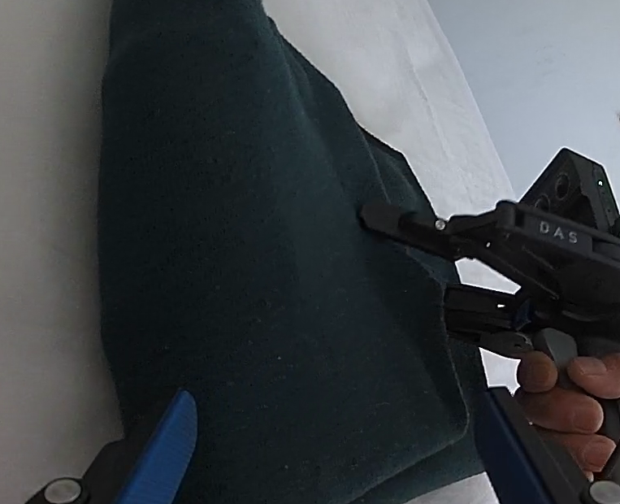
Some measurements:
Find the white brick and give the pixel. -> Not in view.
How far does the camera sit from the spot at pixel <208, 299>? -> Roughly 144 millimetres.
